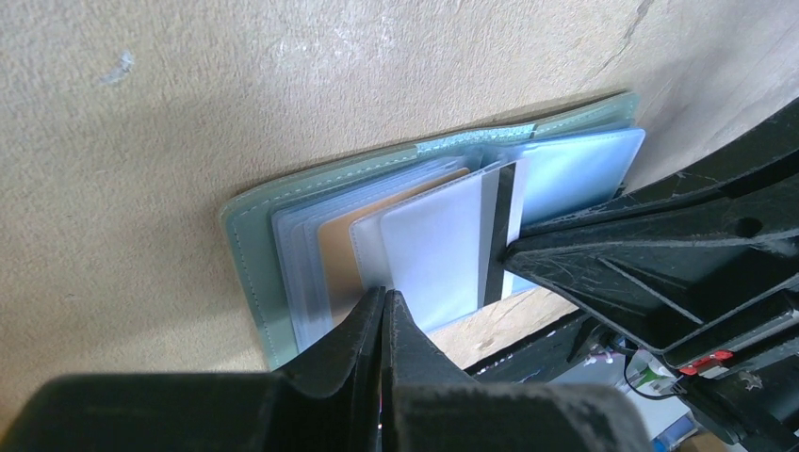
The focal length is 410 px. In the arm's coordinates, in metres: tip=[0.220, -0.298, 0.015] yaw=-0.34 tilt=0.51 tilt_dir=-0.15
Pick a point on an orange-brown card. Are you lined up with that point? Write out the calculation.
Orange-brown card: at (334, 249)
Going straight down, the gripper lands at: (370, 274)
Offset right in the picture ~ -0.015 m
Offset up in the picture ~ 0.029 m
Picture right, in the arm's axes = (cos(yaw), sin(yaw)) = (cos(-0.34), sin(-0.34)) = (0.943, -0.333)
Picture up, in the arm's axes = (-sin(yaw), cos(yaw)) = (0.333, 0.943)
Move = offset right * picture right + offset up * picture up = -0.015 * (0.943, -0.333) + 0.029 * (0.333, 0.943) = (-0.004, 0.032) m
New position = tip + move = (0.220, -0.298) + (-0.004, 0.032) = (0.216, -0.266) m
Length of the move = sqrt((-0.004)**2 + 0.032**2) = 0.032 m
Lined up (within 0.02 m)? 0.032 >= 0.02, so no
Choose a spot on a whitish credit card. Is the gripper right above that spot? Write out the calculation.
Whitish credit card: at (434, 249)
Going straight down, the gripper lands at: (370, 274)
Offset right in the picture ~ 0.022 m
Offset up in the picture ~ 0.013 m
Picture right, in the arm's axes = (cos(yaw), sin(yaw)) = (cos(-0.34), sin(-0.34)) = (0.943, -0.333)
Picture up, in the arm's axes = (-sin(yaw), cos(yaw)) = (0.333, 0.943)
Move = offset right * picture right + offset up * picture up = 0.022 * (0.943, -0.333) + 0.013 * (0.333, 0.943) = (0.025, 0.005) m
New position = tip + move = (0.220, -0.298) + (0.025, 0.005) = (0.245, -0.293) m
Length of the move = sqrt(0.025**2 + 0.005**2) = 0.025 m
Lined up (within 0.02 m)? 0.025 >= 0.02, so no
